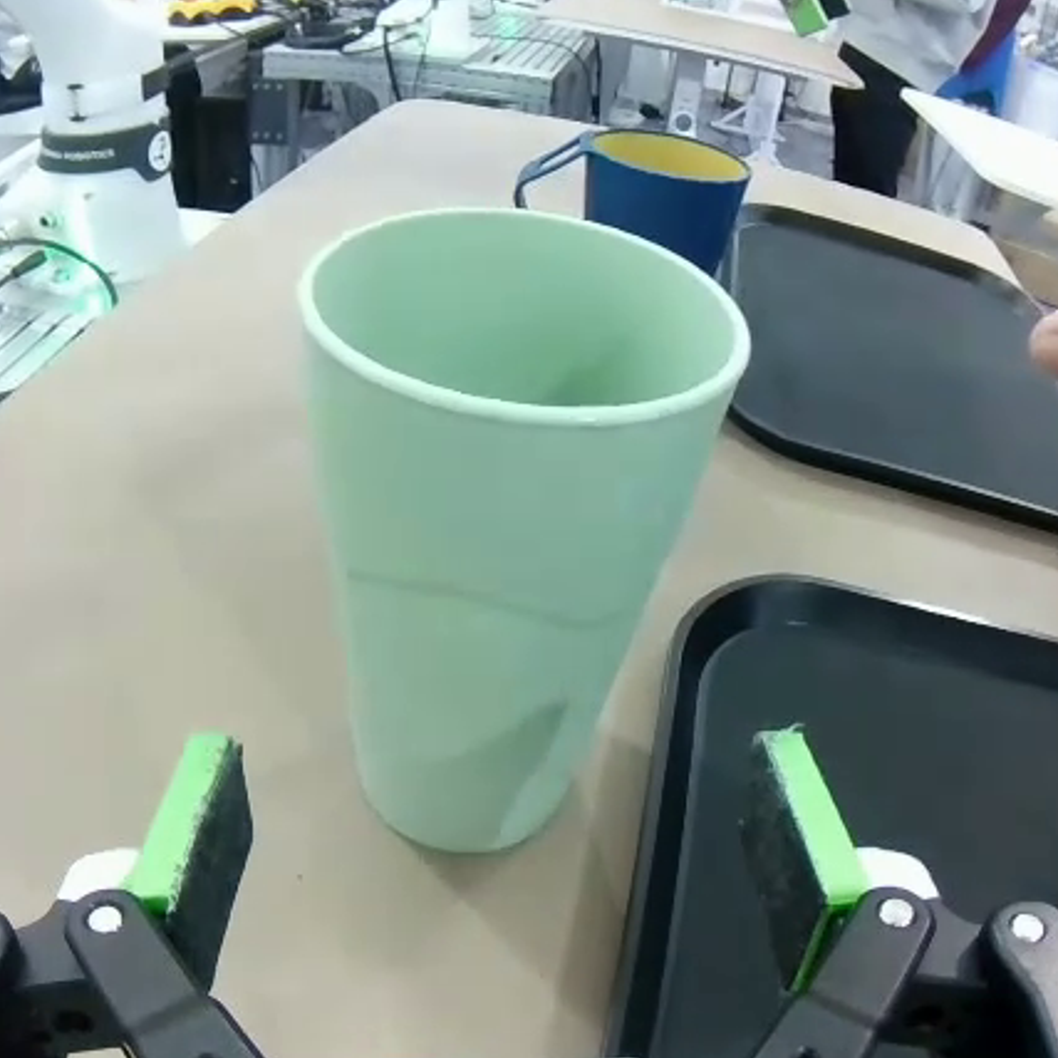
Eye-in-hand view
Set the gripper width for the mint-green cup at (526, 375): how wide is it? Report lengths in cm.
About 7.0 centimetres

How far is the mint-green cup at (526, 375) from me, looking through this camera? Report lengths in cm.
About 22.5 centimetres

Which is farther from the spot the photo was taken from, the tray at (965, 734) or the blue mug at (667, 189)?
The blue mug

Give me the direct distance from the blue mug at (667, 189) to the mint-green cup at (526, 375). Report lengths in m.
About 0.191 metres

